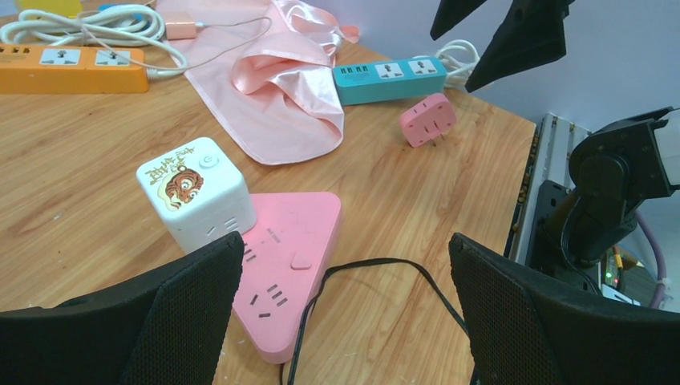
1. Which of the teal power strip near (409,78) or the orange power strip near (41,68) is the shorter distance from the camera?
That's the orange power strip.
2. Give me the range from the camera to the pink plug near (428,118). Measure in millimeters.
Roughly 416 millimeters from the viewpoint.
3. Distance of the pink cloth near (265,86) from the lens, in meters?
The depth is 0.449 meters.
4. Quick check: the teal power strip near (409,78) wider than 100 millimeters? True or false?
false
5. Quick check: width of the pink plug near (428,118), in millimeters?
Best guess: 66 millimeters.
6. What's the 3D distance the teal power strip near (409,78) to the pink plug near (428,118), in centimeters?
About 9.0 centimeters, straight-line.
